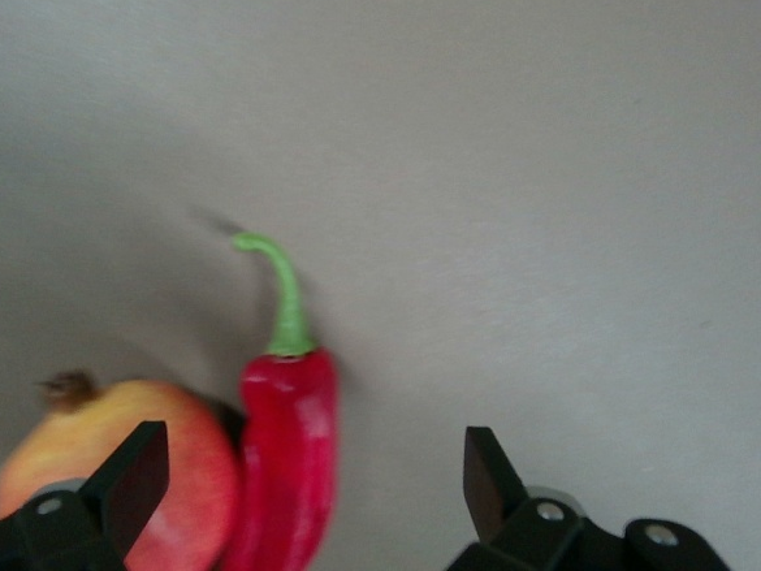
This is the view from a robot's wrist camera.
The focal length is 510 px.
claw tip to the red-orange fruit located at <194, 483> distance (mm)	39
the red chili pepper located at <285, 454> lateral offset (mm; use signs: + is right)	-12
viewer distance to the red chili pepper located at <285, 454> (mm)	175
